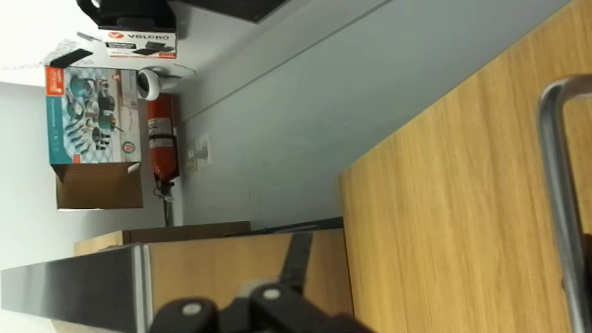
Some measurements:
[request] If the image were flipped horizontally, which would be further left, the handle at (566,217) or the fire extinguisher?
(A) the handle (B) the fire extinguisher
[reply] (A) the handle
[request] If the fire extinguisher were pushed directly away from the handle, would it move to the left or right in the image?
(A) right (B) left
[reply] (B) left
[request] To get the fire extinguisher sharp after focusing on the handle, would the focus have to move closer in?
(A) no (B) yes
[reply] (A) no
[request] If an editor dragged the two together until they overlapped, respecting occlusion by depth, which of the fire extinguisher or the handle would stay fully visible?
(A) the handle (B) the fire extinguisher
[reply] (A) the handle
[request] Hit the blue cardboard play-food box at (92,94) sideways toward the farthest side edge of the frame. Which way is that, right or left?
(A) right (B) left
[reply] (A) right
